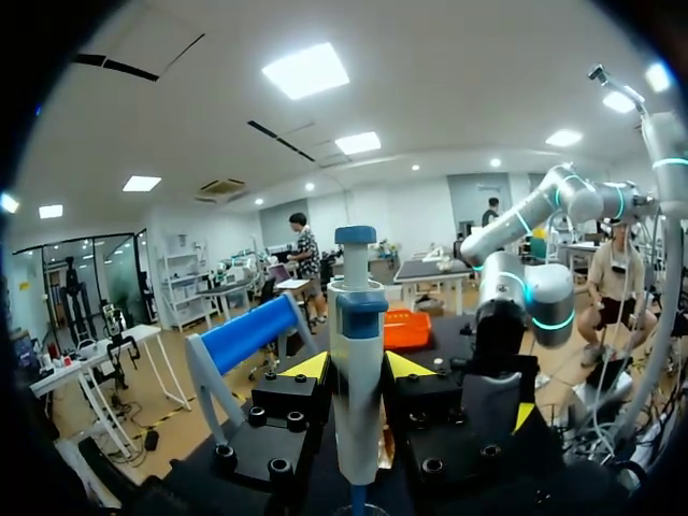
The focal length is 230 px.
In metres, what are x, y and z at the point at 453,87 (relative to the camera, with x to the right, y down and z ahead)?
(1.035, -1.917, 1.670)

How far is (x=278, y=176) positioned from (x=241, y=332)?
14.223 ft

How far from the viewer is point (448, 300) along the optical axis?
307.6 centimetres

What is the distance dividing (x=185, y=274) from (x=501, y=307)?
5223 mm

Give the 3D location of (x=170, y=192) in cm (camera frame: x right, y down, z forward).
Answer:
(-338.1, -139.4, 298.5)

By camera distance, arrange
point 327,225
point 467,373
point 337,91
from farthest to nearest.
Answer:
point 327,225, point 337,91, point 467,373

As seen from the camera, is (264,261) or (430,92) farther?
(264,261)

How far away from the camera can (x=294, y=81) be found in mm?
1382

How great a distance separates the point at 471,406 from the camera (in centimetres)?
37.3

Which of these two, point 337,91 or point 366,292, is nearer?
point 366,292

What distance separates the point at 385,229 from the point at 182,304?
15.781 feet

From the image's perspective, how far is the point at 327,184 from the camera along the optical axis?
15.866ft

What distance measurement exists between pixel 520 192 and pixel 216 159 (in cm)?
664.0

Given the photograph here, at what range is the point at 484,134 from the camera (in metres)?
2.808

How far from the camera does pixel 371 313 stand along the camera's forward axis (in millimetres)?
84

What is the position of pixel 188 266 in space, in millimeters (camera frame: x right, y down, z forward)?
(-3568, -62, 3953)

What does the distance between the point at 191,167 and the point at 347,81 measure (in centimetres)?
249.7

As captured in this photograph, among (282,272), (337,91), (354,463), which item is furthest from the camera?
(282,272)

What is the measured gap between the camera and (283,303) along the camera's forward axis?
48.8 centimetres

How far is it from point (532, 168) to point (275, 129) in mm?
5690

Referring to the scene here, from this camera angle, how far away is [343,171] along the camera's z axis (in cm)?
411.4

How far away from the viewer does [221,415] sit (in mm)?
1278
